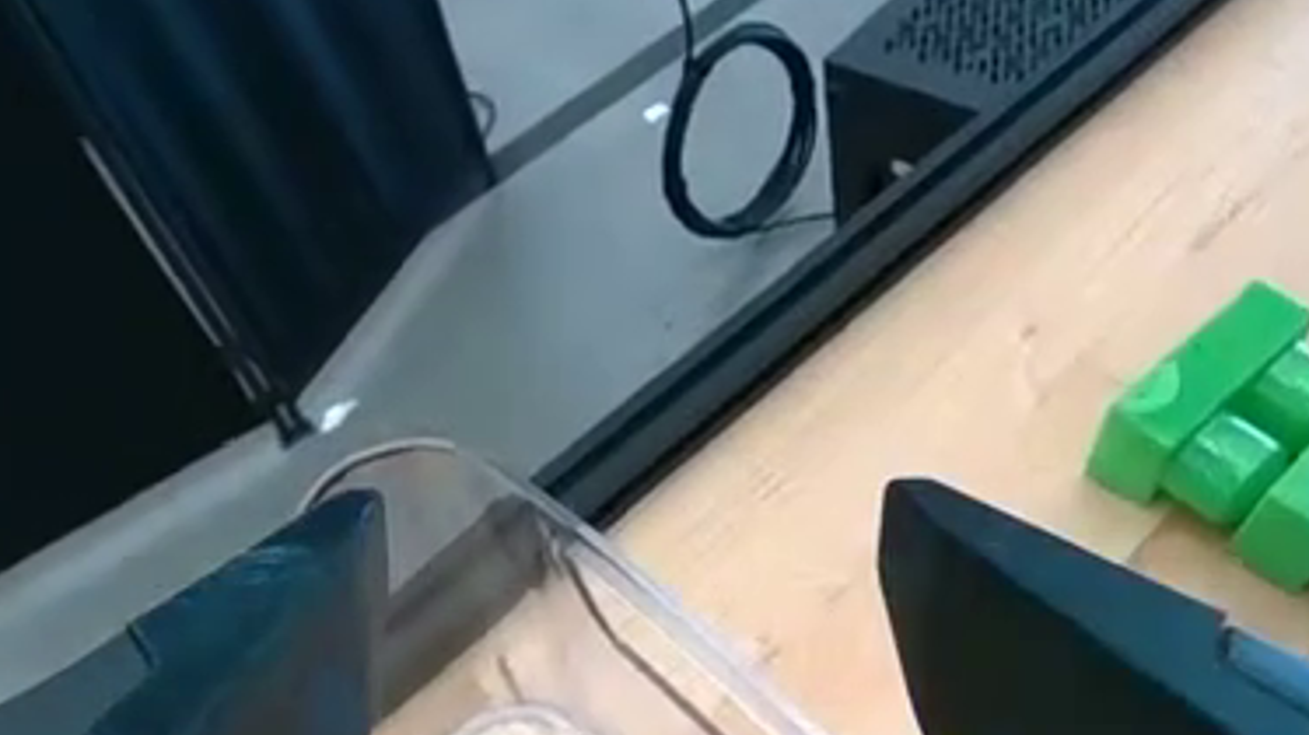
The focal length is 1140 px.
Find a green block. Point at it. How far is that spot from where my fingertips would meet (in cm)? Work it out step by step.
Where the fingertips would meet: pixel (628, 557), depth ≈ 11.0 cm
Green block: pixel (1265, 323), depth ≈ 30.8 cm
Ahead = object depth − fingertip depth = 30.8 − 11.0 = 19.8 cm
Right of the fingertips ≈ 19.3 cm
Down from the fingertips ≈ -2.9 cm
Straight-line distance = √(ahead² + right² + down²) = √(19.8² + 19.3² + (-2.9)²) = 27.8 cm
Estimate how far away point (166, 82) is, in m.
1.28
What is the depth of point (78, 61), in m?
1.18
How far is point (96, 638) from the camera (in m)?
1.45
